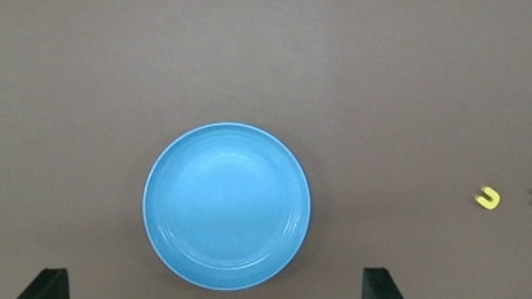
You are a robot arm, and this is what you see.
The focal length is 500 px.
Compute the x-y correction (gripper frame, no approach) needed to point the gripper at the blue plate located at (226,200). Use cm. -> left by 1.8, down by 11.0
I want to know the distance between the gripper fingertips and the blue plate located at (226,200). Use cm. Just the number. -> 44.5
